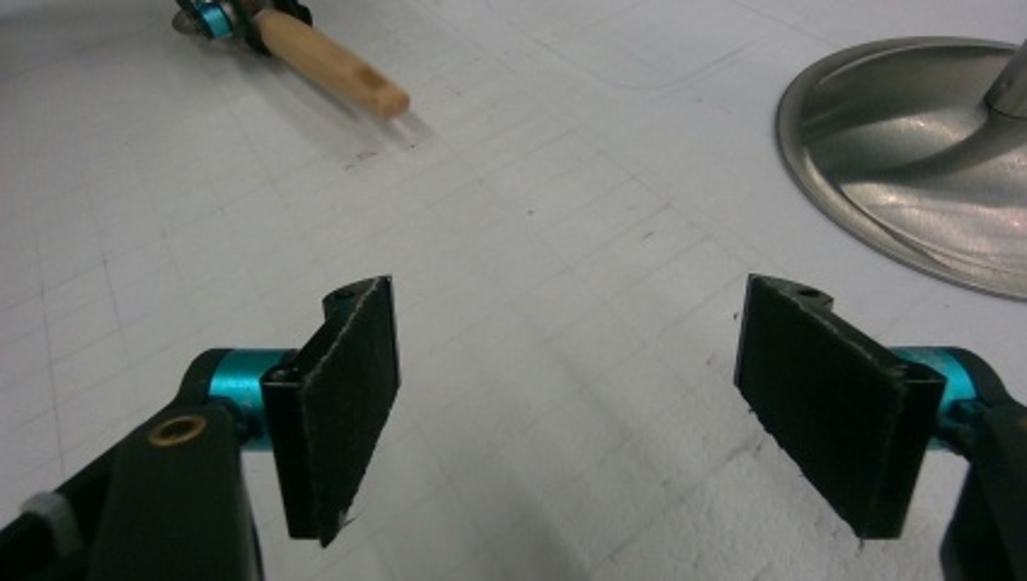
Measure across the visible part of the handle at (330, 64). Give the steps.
Real size ≈ 1.9 cm
Opposite edges: (319, 83), (341, 48)
Size in pixels = √((341 - 319)² + (83 - 48)²) = 41 px
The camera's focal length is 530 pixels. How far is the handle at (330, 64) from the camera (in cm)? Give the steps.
Depth = focal length × real size / size in pixels = 530 × 1.9 / 41 = 24.6 cm
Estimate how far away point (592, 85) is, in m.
0.247
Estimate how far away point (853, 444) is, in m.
0.074
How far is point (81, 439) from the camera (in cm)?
16.4
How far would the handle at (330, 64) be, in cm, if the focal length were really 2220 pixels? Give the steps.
Depth = focal length × real size / size in pixels = 2220 × 1.9 / 41 = 102.9 cm
